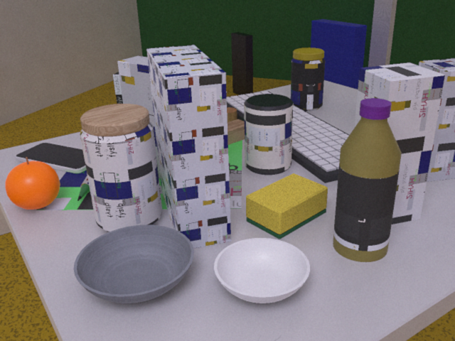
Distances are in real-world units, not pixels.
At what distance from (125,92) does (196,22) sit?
3797mm

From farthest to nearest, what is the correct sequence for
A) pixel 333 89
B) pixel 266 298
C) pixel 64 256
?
1. pixel 333 89
2. pixel 64 256
3. pixel 266 298

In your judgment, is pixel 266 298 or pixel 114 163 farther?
pixel 114 163

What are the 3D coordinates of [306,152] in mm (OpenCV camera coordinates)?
(128, -29, 751)

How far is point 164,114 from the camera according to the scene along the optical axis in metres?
0.498

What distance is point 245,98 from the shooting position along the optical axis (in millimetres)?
1028

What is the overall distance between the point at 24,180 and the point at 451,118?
58.3 centimetres

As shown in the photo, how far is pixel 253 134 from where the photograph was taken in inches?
27.37

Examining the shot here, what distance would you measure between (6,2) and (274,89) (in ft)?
9.077

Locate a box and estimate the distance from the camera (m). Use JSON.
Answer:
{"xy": [192, 141], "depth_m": 0.491}

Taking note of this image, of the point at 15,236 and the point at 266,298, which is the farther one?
the point at 15,236

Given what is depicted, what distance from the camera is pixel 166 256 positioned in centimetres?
52.3

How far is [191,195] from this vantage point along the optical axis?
0.517 m

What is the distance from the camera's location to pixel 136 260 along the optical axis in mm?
525

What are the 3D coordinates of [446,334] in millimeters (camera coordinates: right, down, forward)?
(669, 500, 1418)

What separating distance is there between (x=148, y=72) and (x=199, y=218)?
0.236 meters

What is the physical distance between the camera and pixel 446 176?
2.242ft

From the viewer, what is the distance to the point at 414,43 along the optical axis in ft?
11.738
